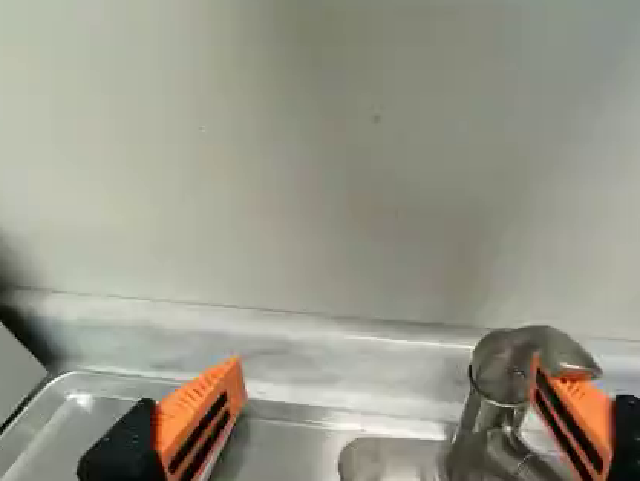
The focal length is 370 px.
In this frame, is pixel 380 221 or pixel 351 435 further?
pixel 351 435

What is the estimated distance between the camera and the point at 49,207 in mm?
403

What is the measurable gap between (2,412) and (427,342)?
0.445 m

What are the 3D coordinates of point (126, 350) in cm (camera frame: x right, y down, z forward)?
(-22.5, 13.2, 46.4)

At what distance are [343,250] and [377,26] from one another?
174 millimetres

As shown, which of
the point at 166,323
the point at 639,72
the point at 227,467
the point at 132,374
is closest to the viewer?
the point at 639,72

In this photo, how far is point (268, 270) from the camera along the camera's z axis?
0.378m

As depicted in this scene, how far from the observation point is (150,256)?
1.338 feet

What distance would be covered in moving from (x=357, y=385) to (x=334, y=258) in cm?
15.9

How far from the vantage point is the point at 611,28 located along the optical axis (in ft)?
0.649

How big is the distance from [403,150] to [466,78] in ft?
0.206

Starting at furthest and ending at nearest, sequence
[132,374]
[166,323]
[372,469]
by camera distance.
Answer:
[132,374] > [166,323] > [372,469]

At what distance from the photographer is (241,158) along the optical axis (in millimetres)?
316

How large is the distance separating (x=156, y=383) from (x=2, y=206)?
0.234m

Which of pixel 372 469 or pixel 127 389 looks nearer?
pixel 372 469

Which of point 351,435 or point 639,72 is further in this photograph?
point 351,435

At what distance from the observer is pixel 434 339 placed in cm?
35.1

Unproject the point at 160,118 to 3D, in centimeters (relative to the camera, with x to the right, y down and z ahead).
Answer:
(-11.9, -9.1, 31.7)

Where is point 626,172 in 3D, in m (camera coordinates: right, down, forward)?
(0.218, -0.050, 0.232)

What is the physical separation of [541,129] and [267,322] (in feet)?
1.031

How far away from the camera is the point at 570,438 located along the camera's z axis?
0.393 ft

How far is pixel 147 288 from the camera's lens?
1.435 ft

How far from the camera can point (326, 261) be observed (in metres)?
0.352
